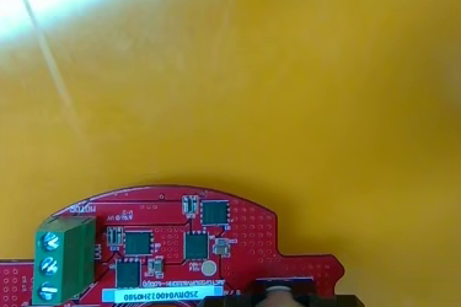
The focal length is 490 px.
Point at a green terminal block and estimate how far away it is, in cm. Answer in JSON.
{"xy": [64, 257], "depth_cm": 10.3}
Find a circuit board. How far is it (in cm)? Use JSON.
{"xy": [185, 248], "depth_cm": 12.0}
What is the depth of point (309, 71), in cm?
13.0
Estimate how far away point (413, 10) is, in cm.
12.8
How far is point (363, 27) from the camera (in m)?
0.129
